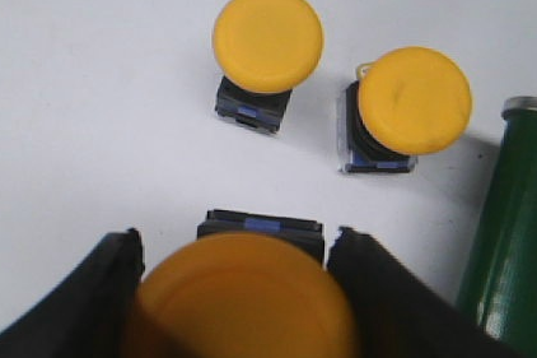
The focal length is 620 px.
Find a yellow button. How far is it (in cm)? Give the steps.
Position in the image: (267, 32)
Edge pixels: (220, 64), (315, 16)
Apparent size = sqrt((315 - 220)^2 + (64 - 16)^2) = 106 px
Actual size: about 3.7 cm
Depth = focal length * actual size / apparent size = 620 * 3.7 / 106 = 21.6 cm
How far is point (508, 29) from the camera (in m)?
0.29
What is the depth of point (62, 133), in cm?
28.4
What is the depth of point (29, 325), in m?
0.08
